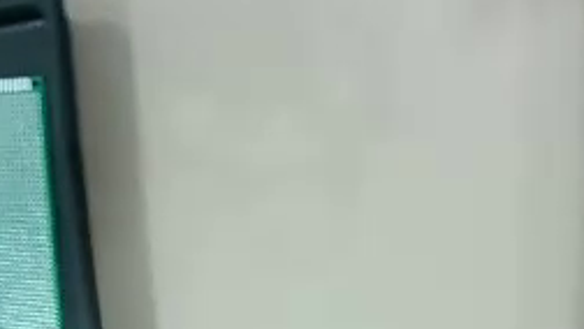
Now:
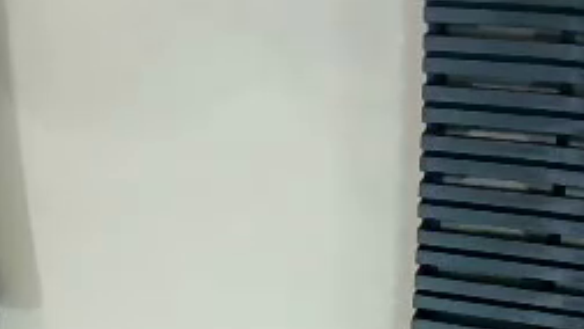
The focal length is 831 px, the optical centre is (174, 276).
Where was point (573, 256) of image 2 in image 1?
out of view
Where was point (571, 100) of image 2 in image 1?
out of view
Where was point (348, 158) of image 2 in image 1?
[529, 219]
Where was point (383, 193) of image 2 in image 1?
[564, 253]
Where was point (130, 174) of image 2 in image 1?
[283, 244]
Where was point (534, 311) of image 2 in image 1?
out of view
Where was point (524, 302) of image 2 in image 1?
out of view
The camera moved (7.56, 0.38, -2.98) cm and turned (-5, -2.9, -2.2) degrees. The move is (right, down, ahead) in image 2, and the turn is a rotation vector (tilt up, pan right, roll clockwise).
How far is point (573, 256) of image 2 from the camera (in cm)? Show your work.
Match in image 1: out of view, so can't triangulate
Depth ≈ 24.3 cm
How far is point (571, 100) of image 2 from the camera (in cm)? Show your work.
Match in image 1: out of view, so can't triangulate
Depth ≈ 22.8 cm
